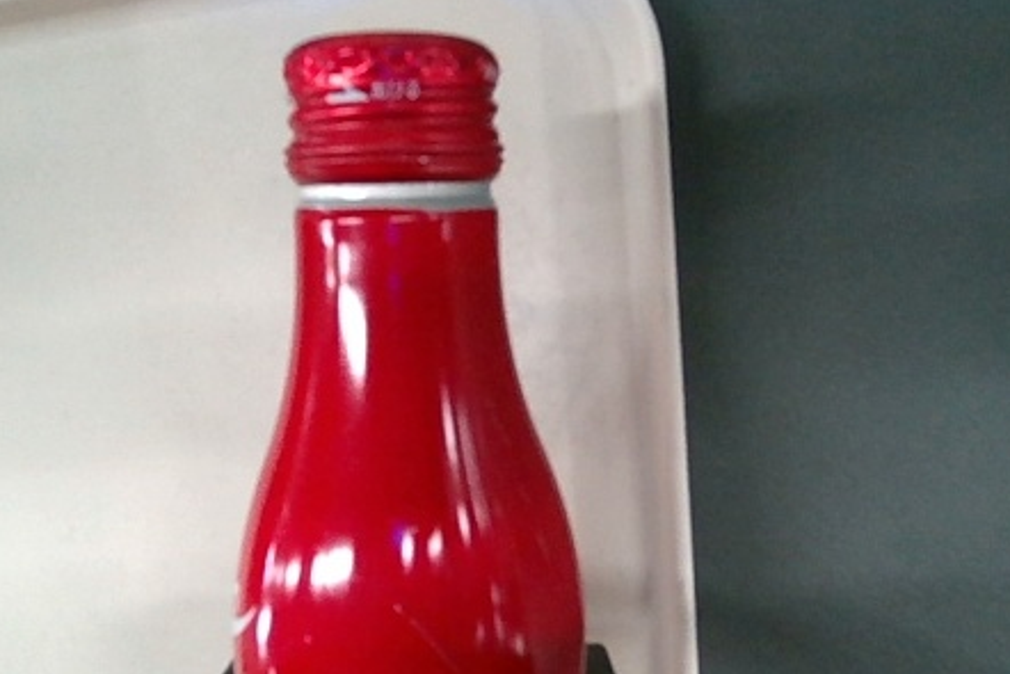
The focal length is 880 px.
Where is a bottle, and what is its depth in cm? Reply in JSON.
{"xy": [407, 624], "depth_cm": 11.4}
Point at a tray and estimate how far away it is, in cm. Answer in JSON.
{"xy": [12, 195], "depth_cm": 20.8}
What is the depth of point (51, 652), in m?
0.224
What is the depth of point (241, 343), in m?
0.200
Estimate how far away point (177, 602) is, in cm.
21.3
